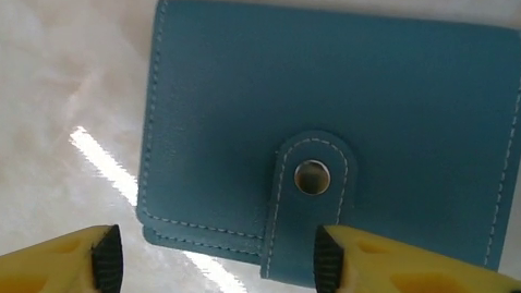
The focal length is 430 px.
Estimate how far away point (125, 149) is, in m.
0.148
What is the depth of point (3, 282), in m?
0.070
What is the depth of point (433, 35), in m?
0.117
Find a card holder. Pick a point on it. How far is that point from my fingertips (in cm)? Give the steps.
Where the fingertips would meet: pixel (218, 246), depth ≈ 9.3 cm
Card holder: pixel (347, 90), depth ≈ 12.0 cm
Ahead = object depth - fingertip depth = 12.0 - 9.3 = 2.7 cm
Right of the fingertips ≈ 3.6 cm
Down from the fingertips ≈ -3.3 cm
Distance = √(ahead² + right² + down²) = √(2.7² + 3.6² + (-3.3)²) = 5.6 cm
